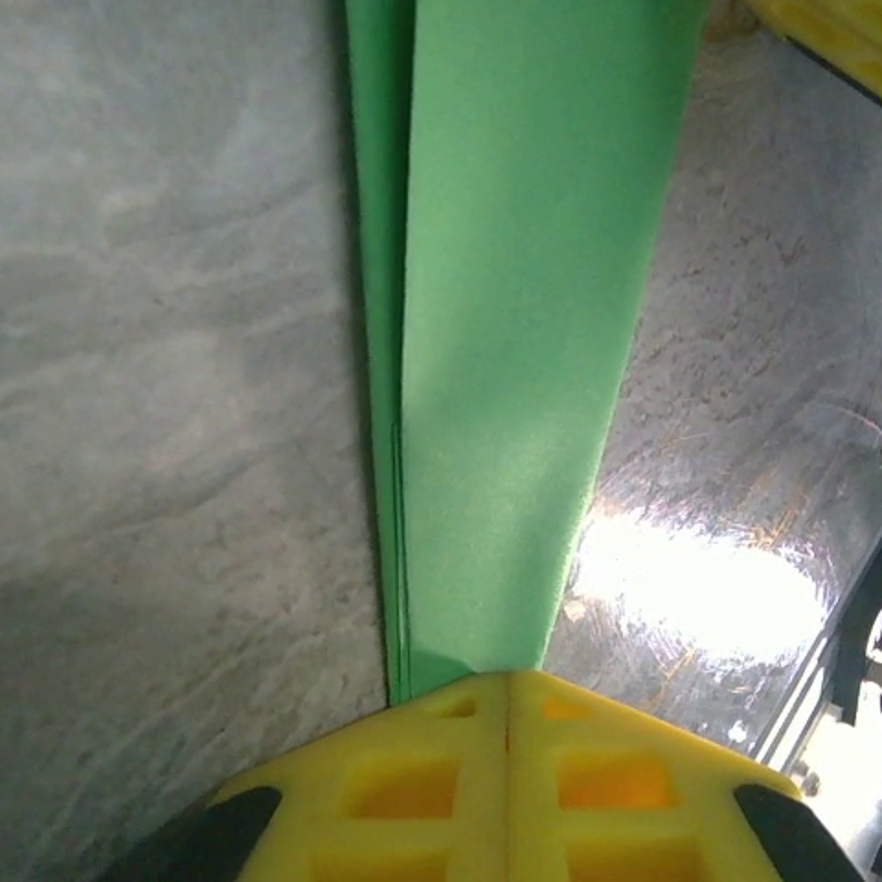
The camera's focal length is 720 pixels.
Operator: How far would my fingertips travel in a straight line to get to the green paper at pixel (542, 114)? Use meters. Leave out the unit.
Robot: 0.071
